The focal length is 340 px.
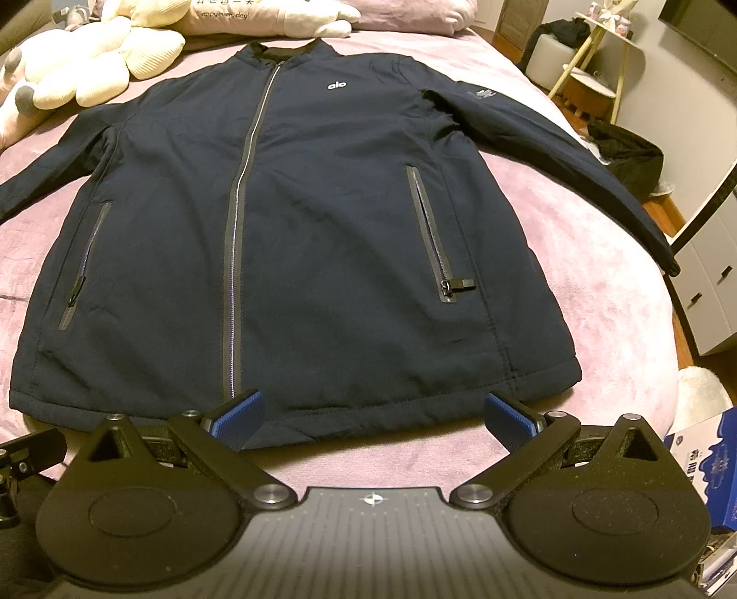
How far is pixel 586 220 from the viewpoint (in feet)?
1.165

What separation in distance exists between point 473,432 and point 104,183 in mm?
492

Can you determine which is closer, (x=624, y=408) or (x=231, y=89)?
(x=624, y=408)

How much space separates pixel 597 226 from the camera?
1.163ft

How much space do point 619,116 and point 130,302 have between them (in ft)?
8.163

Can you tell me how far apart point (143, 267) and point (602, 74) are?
259.9 centimetres

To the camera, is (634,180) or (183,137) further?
(634,180)

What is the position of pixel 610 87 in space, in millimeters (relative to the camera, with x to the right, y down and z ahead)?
(1530, -1449, 1450)

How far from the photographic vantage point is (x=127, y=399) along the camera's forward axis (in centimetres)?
21.3

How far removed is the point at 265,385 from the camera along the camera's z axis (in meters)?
0.238

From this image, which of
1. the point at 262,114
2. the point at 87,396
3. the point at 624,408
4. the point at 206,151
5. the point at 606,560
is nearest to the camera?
the point at 606,560

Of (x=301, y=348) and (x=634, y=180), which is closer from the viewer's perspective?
(x=301, y=348)

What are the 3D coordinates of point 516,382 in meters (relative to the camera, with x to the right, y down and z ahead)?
(0.109, 0.054, 0.242)

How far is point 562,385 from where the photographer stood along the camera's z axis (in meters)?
0.243

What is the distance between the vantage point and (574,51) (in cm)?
148.5

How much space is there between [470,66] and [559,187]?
0.442 meters

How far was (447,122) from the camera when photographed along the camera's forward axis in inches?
15.44

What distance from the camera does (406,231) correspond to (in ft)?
0.972

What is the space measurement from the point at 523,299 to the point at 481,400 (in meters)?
0.091

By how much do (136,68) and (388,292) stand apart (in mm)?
853

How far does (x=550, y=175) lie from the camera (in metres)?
0.389

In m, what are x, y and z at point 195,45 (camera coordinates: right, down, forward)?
(-0.467, -0.700, 0.606)

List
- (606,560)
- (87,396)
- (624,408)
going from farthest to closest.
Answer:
1. (624,408)
2. (87,396)
3. (606,560)
